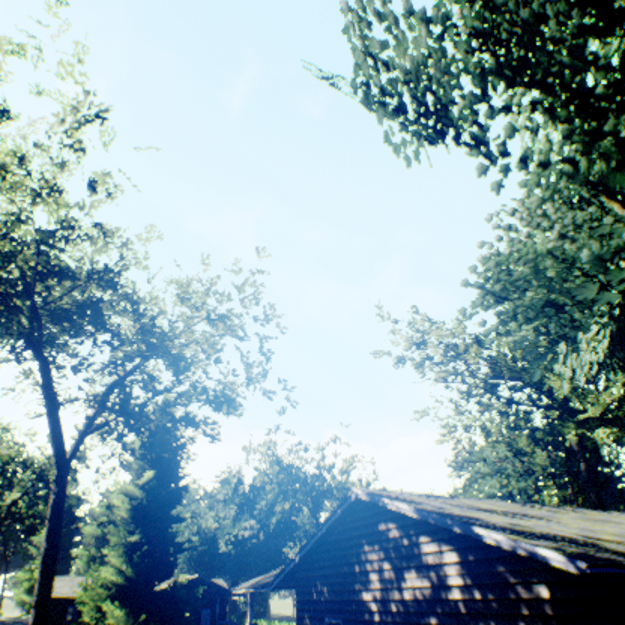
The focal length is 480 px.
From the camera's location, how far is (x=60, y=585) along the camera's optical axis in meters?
51.7

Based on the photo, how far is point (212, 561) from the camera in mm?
69203

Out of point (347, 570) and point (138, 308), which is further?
point (138, 308)

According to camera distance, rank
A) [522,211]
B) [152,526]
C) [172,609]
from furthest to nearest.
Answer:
1. [152,526]
2. [172,609]
3. [522,211]

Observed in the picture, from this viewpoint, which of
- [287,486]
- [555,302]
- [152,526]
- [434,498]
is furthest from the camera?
[287,486]

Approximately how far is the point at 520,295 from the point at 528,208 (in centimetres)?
631

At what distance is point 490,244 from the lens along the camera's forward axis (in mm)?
18081

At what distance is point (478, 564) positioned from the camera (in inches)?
360

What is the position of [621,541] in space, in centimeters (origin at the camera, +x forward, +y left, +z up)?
(940, -611, -459)

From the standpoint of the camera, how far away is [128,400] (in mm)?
17469

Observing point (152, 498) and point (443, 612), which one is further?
point (152, 498)

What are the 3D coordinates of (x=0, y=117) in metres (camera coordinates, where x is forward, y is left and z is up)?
(14.53, 9.31, 5.71)

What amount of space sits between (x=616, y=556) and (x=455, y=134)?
8916 mm

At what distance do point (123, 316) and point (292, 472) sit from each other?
3694 centimetres

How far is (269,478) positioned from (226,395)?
35.9 m

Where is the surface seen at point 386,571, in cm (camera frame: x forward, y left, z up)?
(1158, -184, -651)

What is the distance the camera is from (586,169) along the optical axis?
10.9 m

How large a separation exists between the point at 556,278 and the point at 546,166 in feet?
10.9

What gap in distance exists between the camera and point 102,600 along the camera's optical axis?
25.0 metres

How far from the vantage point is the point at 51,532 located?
15396mm

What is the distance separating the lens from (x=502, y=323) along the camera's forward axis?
1405 cm

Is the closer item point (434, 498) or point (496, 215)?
point (434, 498)

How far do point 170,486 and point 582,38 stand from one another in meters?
29.0
